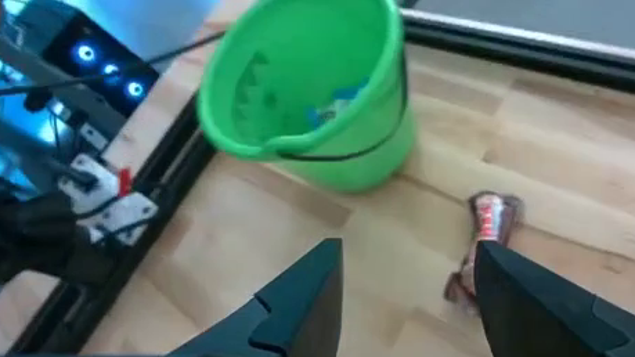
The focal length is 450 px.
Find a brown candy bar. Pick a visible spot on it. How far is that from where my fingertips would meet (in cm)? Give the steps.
Where the fingertips would meet: at (422, 264), depth ≈ 10.9 cm
Brown candy bar: at (495, 209), depth ≈ 33.7 cm
Ahead = object depth − fingertip depth = 33.7 − 10.9 = 22.8 cm
Right of the fingertips ≈ 7.7 cm
Down from the fingertips ≈ -0.2 cm
Distance = √(ahead² + right² + down²) = √(22.8² + 7.7² + (-0.2)²) = 24.1 cm
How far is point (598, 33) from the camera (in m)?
1.339
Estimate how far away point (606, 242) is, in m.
0.318
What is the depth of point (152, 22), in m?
2.419
